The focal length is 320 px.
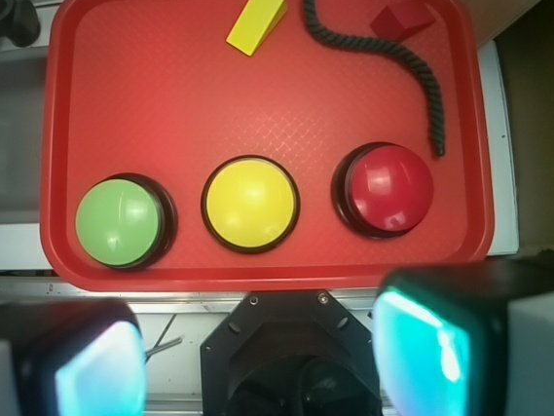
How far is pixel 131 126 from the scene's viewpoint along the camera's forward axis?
0.291m

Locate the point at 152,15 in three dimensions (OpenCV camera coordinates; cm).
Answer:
(-12.2, -19.0, 29.8)

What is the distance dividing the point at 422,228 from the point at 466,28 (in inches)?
7.96

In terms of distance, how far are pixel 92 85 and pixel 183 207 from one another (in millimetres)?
148

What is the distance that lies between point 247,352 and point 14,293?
0.762 ft

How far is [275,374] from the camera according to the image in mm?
198

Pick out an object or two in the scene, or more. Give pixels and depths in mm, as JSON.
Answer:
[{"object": "yellow-domed button", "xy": [249, 203], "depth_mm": 261}, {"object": "red tray", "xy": [161, 92], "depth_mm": 295}, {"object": "pale green domed button", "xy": [118, 221], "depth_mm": 252}, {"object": "small red block", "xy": [401, 19], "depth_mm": 296}, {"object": "red-domed button", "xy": [391, 188], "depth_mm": 267}, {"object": "yellow block", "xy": [255, 19], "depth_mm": 290}]

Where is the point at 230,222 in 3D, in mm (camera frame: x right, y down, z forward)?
(-38, 12, 261)

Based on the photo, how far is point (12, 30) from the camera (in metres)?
0.267

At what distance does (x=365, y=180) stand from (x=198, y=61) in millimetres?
192

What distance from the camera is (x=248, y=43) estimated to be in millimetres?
296

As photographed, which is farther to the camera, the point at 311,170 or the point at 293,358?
the point at 311,170

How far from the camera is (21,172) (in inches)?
11.17

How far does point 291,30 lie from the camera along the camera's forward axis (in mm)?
308

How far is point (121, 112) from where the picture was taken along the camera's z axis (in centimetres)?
29.1

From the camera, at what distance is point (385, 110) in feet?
1.014
